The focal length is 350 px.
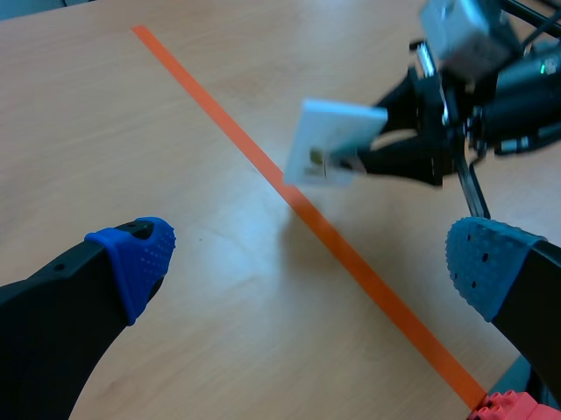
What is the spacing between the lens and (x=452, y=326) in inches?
11.27

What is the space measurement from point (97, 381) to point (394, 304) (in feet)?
0.775

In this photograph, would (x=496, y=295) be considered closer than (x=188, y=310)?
Yes

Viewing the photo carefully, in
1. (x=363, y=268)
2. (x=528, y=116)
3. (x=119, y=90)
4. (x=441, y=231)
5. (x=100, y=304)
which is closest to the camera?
(x=100, y=304)

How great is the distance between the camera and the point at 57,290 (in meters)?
0.068

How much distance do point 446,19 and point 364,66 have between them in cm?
27.9

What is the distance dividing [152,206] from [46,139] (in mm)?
145

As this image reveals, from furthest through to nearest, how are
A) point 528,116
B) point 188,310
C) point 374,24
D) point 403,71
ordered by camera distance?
point 374,24 → point 403,71 → point 188,310 → point 528,116

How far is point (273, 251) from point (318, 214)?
6.0 centimetres

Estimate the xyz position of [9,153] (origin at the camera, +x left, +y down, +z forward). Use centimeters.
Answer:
(27.4, -6.4, 34.1)

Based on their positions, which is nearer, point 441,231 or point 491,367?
point 491,367

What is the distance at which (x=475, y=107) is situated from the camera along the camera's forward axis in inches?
9.09

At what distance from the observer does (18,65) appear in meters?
0.410

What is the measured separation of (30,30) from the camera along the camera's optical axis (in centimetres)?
44.6

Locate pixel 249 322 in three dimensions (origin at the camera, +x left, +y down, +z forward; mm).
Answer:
(27, 85, 275)

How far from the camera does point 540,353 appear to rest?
8.1 centimetres

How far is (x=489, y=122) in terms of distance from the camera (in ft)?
0.750

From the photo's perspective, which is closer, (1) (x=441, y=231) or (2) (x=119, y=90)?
(1) (x=441, y=231)

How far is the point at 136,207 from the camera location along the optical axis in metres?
0.321

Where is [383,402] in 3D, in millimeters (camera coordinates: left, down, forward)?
(-74, 137, 252)

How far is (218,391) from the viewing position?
0.813 ft

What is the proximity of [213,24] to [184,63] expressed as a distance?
98 millimetres

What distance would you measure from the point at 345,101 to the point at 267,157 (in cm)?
13.6
